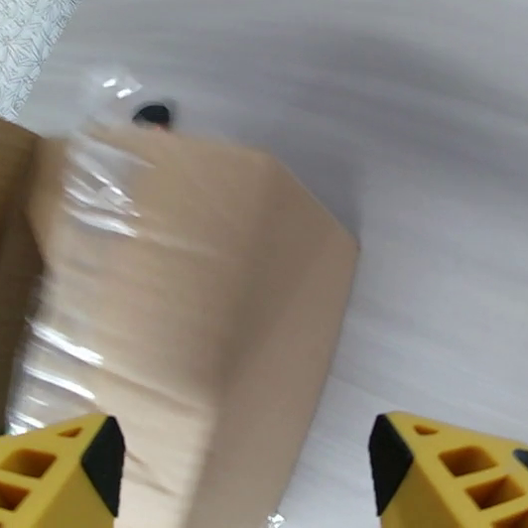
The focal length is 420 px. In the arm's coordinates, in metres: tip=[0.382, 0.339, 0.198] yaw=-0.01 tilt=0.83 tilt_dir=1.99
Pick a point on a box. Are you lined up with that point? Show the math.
Box: pixel (242, 194)
Spot straight below the gripper: (372, 371)
Gap right in the image ≈ -0.013 m
Gap up in the image ≈ 0.068 m
Image right, in the arm's axes = (cos(yaw), sin(yaw)) = (cos(-0.01), sin(-0.01)) = (1.000, -0.010)
Image up, in the arm's axes = (-sin(yaw), cos(yaw)) = (0.010, 1.000)
Move = gap right * image right + gap up * image up = -0.013 * (1.000, -0.010) + 0.068 * (0.010, 1.000) = (-0.012, 0.068) m
Target = tip + move = (0.382, 0.339) + (-0.012, 0.068) = (0.370, 0.407) m
Distance to move = sqrt((-0.012)^2 + 0.068^2) = 0.069 m
Lined up (within 0.02 m)? 0.069 >= 0.02, so no
